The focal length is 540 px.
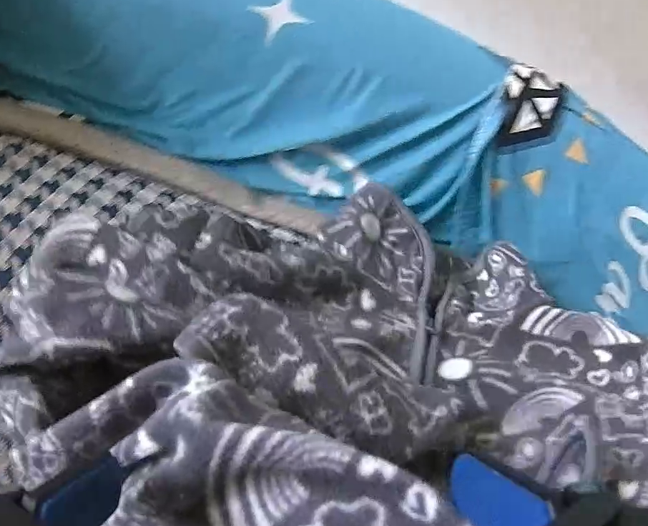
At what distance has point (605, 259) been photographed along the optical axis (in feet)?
1.351

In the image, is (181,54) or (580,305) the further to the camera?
(580,305)

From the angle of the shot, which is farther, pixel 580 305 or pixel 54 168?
pixel 580 305

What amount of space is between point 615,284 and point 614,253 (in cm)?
2.9

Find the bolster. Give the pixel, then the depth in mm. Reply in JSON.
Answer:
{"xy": [211, 54], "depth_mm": 379}

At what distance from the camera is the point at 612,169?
0.396 meters

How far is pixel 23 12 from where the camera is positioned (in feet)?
1.190

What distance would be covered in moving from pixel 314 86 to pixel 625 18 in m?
0.303

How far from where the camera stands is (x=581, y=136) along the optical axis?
1.286 feet

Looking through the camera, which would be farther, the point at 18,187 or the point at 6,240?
the point at 18,187

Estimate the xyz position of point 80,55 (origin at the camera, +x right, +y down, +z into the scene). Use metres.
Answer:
(-0.193, -0.175, 0.378)

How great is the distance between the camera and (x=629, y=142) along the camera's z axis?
0.405 metres

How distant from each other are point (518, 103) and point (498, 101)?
0.017 metres

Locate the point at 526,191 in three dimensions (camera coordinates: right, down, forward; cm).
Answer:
(16.0, -5.9, 40.0)

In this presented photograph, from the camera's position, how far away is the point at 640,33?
403 millimetres

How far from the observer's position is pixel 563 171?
39.5 centimetres

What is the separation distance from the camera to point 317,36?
1.229ft

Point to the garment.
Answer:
[318,383]

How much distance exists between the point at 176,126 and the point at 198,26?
0.268 feet
